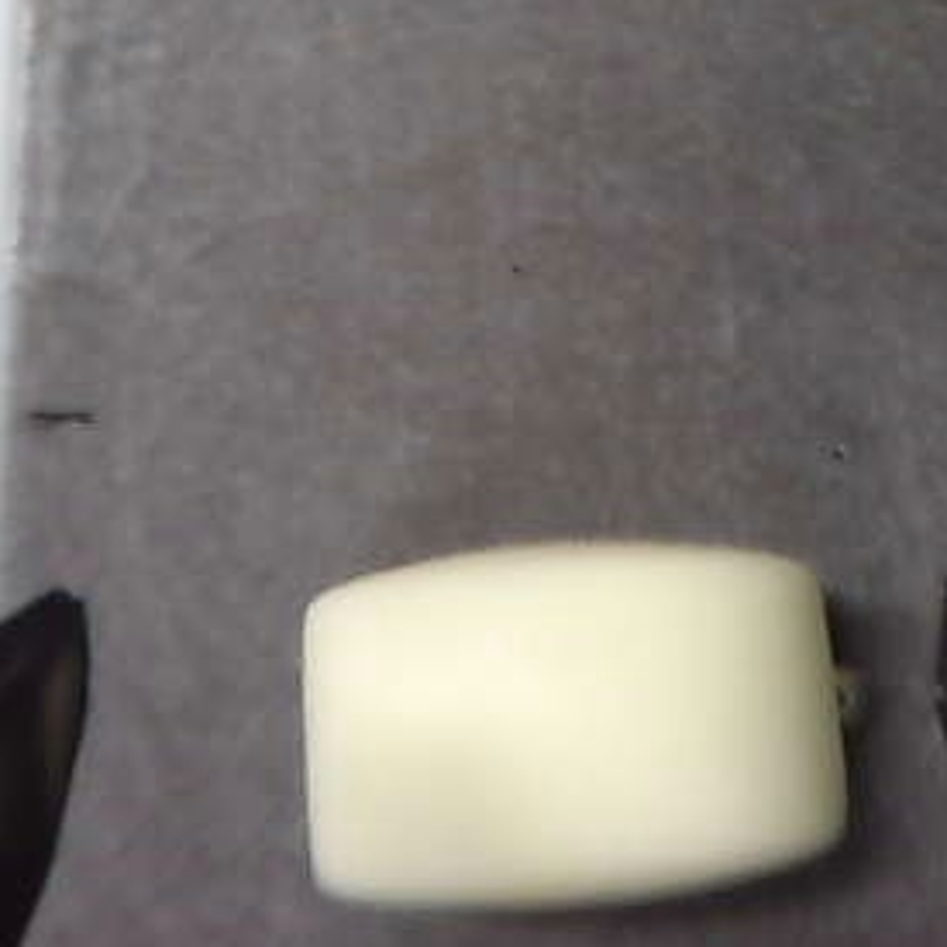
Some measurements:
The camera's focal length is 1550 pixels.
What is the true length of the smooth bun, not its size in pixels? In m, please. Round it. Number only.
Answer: 0.06
